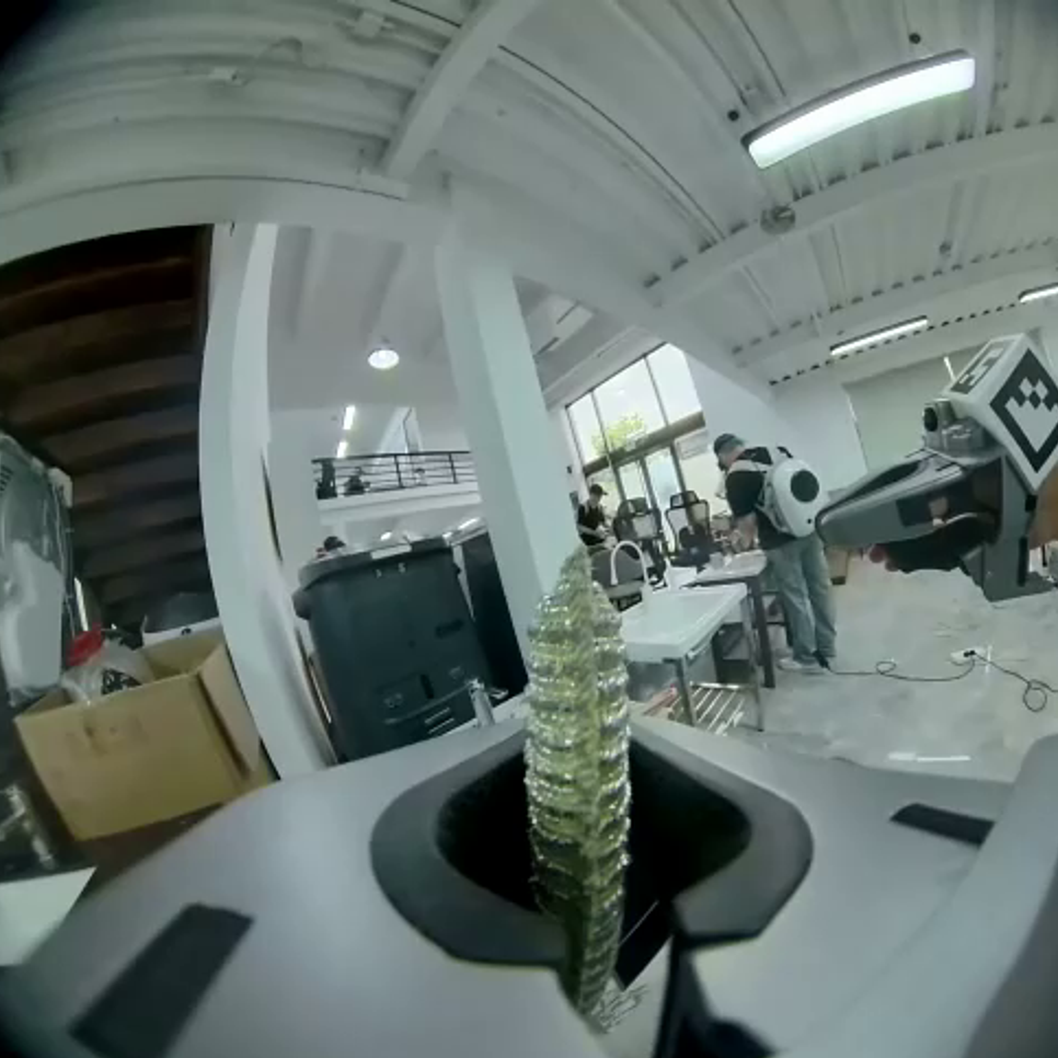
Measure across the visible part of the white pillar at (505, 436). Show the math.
Actual span ≈ 30.5 cm
Edge pixels: (472, 445), (553, 425)
Span in the image = sqrt((553 - 472)^2 + (445 - 425)^2) = 83 px
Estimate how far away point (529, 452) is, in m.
1.104
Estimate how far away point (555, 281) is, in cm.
162.4
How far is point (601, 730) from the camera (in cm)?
7.2
